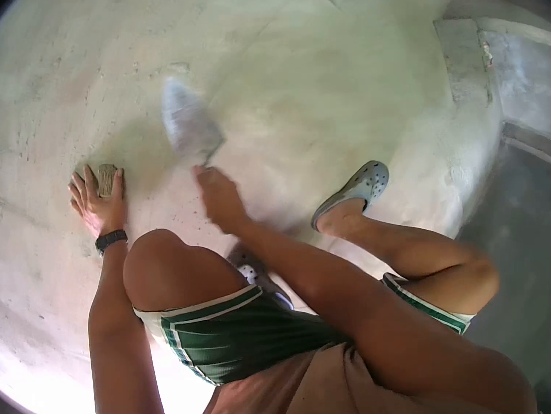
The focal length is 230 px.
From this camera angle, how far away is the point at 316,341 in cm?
31.2

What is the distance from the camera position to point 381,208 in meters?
0.790

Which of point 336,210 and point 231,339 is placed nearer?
point 231,339

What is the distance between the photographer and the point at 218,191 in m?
0.382

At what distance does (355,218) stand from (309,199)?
142 mm

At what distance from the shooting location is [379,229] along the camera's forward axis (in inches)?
20.96

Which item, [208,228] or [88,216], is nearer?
[88,216]

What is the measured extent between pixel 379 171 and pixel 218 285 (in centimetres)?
57.0

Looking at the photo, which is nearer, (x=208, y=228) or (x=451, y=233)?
(x=208, y=228)

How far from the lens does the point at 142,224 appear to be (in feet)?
1.546

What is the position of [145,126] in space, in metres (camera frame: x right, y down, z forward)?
(-0.274, -0.173, 0.396)

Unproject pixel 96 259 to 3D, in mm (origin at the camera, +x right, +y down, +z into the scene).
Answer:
(-489, 134, 455)

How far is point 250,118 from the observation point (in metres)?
0.468

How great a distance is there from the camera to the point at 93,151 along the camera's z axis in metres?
0.361

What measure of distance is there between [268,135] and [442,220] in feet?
4.110

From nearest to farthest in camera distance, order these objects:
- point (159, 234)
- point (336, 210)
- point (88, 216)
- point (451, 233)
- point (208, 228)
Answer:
point (159, 234) → point (88, 216) → point (208, 228) → point (336, 210) → point (451, 233)

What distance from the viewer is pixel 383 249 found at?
50.0cm

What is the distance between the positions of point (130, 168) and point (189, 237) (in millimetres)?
227

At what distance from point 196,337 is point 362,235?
17.96 inches

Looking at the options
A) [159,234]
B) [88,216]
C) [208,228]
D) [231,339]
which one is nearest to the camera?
[231,339]

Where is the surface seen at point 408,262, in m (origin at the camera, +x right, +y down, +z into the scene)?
(0.309, 0.126, 0.445)

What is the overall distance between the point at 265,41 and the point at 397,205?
2.554ft

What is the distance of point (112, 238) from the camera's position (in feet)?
1.217
